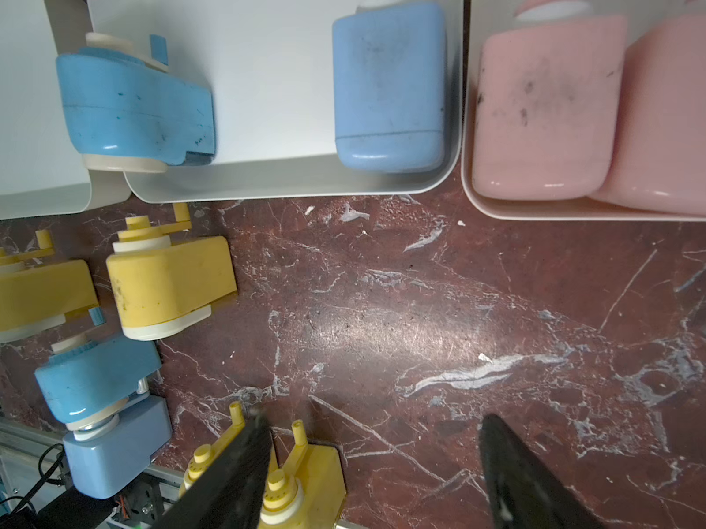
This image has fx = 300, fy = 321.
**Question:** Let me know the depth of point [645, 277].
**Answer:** 17.8cm

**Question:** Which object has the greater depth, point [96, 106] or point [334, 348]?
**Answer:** point [334, 348]

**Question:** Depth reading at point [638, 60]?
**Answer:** 10.4cm

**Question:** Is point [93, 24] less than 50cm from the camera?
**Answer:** yes

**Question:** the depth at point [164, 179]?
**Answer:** 28.0cm

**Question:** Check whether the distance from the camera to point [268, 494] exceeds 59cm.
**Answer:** no

